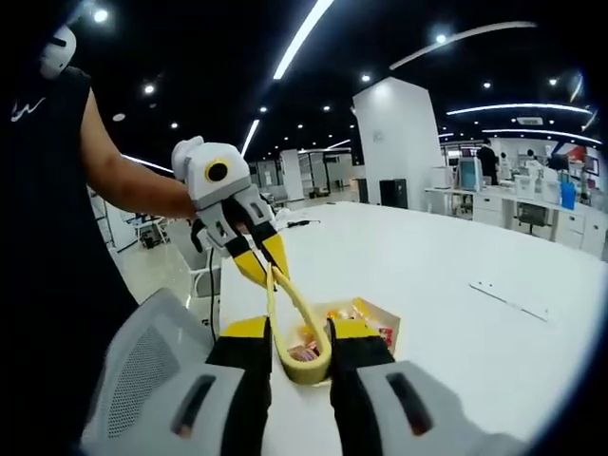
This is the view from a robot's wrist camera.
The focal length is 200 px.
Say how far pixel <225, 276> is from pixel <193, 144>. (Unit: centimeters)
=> 55.3 cm.
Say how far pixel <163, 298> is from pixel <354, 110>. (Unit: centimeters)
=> 390.3 cm.
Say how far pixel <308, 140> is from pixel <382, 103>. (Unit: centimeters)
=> 322.7 cm.
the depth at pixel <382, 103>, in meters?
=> 2.522 m.
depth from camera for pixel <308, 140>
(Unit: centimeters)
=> 549.6 cm.
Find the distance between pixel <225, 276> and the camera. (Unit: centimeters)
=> 66.7 cm.
